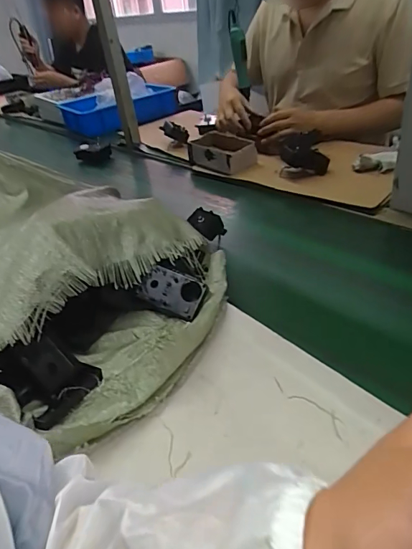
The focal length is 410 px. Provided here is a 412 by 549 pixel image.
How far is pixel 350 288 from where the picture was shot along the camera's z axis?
0.640 m

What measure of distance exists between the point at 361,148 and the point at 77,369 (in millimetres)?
936

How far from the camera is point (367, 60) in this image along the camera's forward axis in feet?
4.074

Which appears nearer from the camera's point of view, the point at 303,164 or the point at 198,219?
the point at 198,219

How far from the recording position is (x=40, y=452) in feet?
1.035

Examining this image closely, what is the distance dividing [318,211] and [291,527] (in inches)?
30.22

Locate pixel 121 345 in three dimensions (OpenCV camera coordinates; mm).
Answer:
(-122, 103, 596)

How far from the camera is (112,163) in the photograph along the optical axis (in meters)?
1.343

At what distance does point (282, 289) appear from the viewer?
0.668m

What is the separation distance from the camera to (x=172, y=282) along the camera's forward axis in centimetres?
62.2

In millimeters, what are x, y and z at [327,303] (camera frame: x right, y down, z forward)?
(185, 44, 625)

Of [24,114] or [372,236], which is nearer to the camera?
[372,236]

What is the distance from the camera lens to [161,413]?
49.5 cm

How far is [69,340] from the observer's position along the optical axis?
57.5 centimetres

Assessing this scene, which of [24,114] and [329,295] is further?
[24,114]

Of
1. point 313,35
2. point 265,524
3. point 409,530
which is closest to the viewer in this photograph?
point 409,530

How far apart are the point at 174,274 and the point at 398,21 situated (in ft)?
3.712

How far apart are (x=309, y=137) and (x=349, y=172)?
0.188 m

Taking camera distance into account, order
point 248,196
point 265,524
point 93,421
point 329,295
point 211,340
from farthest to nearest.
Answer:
point 248,196, point 329,295, point 211,340, point 93,421, point 265,524

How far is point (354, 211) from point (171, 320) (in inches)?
18.57

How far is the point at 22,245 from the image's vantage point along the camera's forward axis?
55.0 centimetres

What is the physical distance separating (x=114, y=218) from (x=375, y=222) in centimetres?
50.9

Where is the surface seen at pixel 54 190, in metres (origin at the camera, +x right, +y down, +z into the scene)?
(-0.288, -0.160, 0.780)
